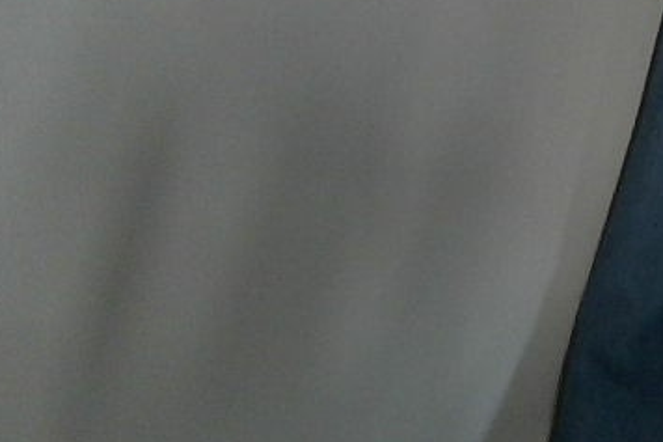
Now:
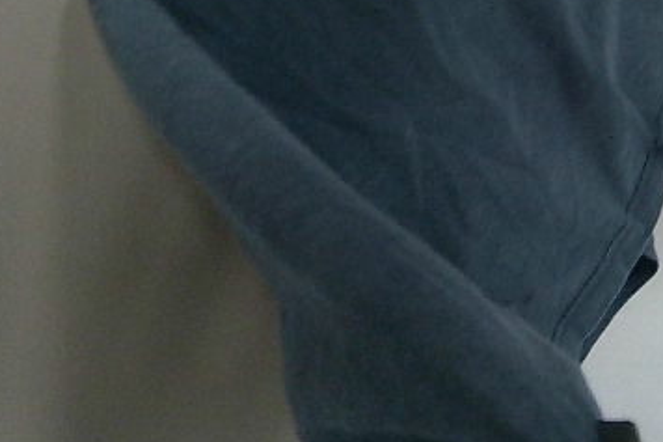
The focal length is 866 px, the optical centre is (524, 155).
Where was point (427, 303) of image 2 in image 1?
moved
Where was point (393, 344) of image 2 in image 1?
moved
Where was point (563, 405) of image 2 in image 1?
moved
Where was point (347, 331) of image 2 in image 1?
moved
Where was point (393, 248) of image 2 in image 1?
moved
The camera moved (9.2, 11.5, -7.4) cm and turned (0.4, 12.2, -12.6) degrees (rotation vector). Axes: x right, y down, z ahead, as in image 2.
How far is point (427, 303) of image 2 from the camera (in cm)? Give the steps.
Same point in image 1: it moved, so can't triangulate
Depth ~ 15.8 cm
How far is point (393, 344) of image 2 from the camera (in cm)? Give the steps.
Same point in image 1: it moved, so can't triangulate
Depth ~ 16.0 cm
